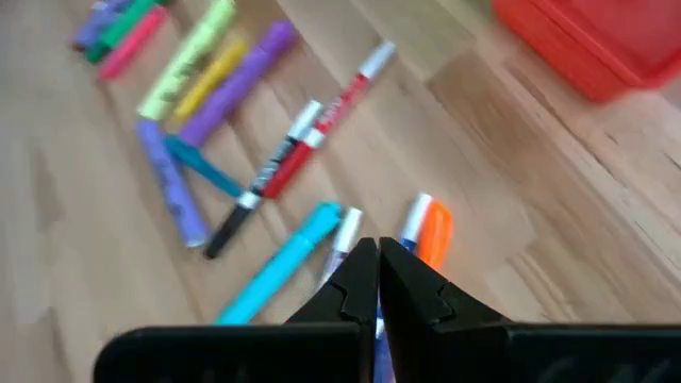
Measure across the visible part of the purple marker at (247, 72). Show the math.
Actual span ~ 12.1 cm
Opposite edges: (187, 142), (290, 23)
Apparent span = sqrt((290 - 187)**2 + (142 - 23)**2) = 157 px
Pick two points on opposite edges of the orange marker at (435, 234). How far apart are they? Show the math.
Actual span ~ 1.9 cm
Opposite edges: (420, 230), (451, 240)
Apparent span = sqrt((451 - 420)**2 + (240 - 230)**2) = 33 px
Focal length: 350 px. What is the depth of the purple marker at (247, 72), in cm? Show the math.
Depth = focal length * actual span / apparent span = 350 * 12.1 / 157 = 27.0 cm
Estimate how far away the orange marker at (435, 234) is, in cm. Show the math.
Depth = focal length * actual span / apparent span = 350 * 1.9 / 33 = 20.2 cm
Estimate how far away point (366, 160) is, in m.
0.234
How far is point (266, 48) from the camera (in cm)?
26.0
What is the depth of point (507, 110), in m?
0.210
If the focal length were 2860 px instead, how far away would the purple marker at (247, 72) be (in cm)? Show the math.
Depth = focal length * actual span / apparent span = 2860 * 12.1 / 157 = 220.4 cm
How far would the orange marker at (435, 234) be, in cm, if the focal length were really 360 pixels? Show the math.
Depth = focal length * actual span / apparent span = 360 * 1.9 / 33 = 20.7 cm
